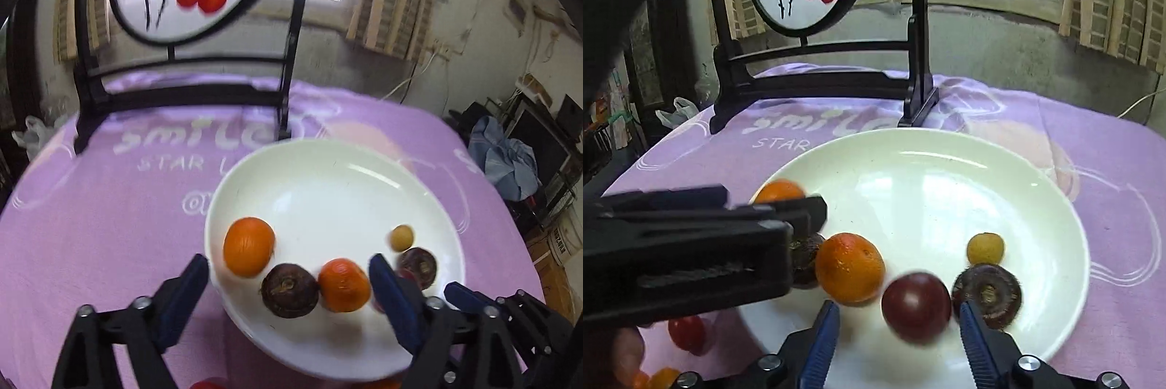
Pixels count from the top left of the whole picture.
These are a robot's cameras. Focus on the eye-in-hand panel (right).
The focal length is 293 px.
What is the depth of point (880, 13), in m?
0.79
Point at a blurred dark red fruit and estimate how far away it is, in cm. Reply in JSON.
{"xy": [916, 306], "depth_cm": 14.2}
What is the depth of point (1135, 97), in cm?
65.9
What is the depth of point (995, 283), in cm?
16.4
